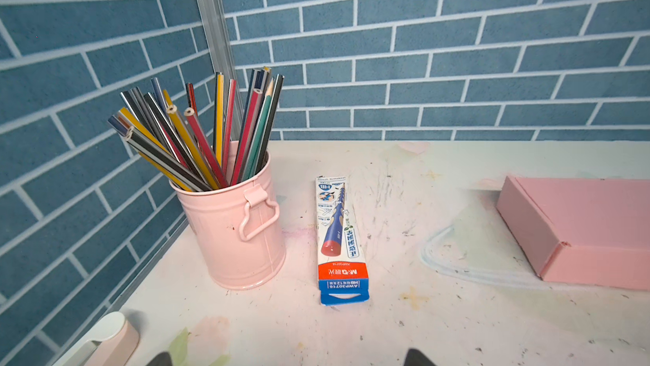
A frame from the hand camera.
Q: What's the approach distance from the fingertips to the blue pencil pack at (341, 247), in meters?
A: ~0.176 m
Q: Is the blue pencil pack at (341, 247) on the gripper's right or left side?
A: right
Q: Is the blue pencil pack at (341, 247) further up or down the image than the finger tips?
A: up
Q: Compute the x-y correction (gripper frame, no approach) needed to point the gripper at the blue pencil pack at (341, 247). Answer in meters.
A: 0.063 m right; 0.074 m down
